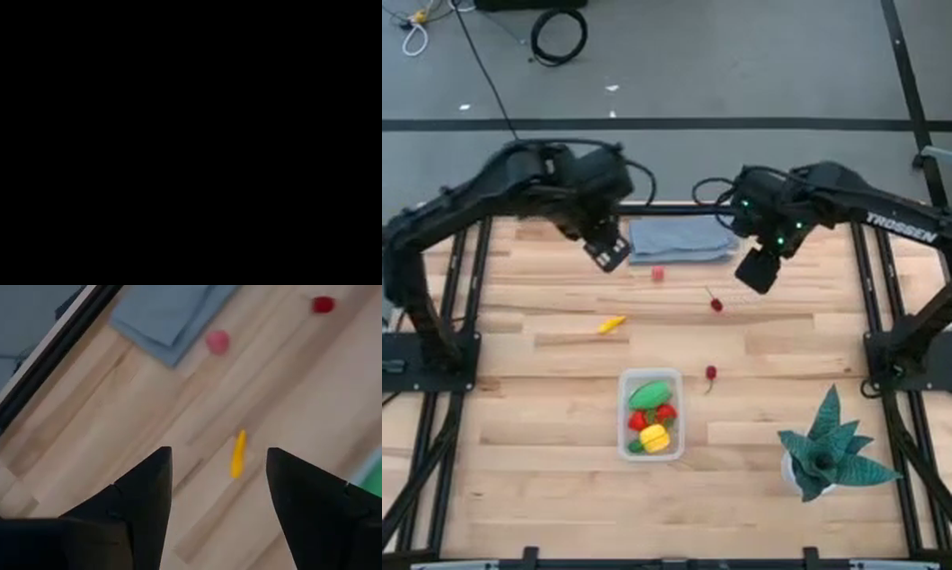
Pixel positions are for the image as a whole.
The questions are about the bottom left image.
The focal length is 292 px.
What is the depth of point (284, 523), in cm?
9.1
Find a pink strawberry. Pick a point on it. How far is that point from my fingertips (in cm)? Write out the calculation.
Where the fingertips would meet: at (220, 463), depth ≈ 11.0 cm
Pink strawberry: at (217, 342), depth ≈ 38.0 cm
Forward = object depth - fingertip depth = 38.0 - 11.0 = 27.0 cm
Right of the fingertips ≈ 2.2 cm
Down from the fingertips ≈ -11.1 cm
Total distance = sqrt(forward^2 + right^2 + down^2) = sqrt(27.0^2 + 2.2^2 + (-11.1)^2) = 29.3 cm
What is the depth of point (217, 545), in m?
0.40
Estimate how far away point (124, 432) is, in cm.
40.7
